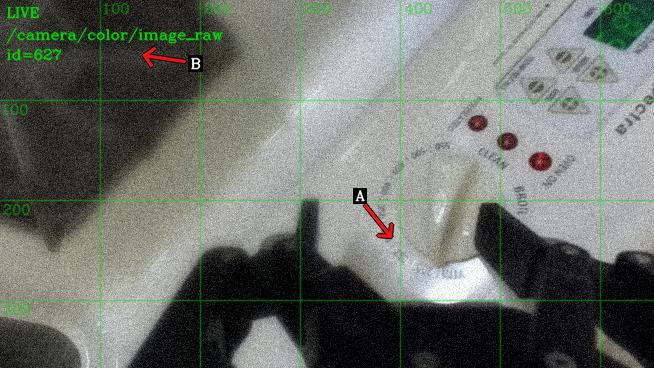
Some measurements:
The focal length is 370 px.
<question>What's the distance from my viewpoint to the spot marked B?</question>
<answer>27.2 cm.</answer>
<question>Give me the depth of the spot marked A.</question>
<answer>19.7 cm.</answer>
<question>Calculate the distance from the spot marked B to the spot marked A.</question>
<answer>21.9 cm.</answer>
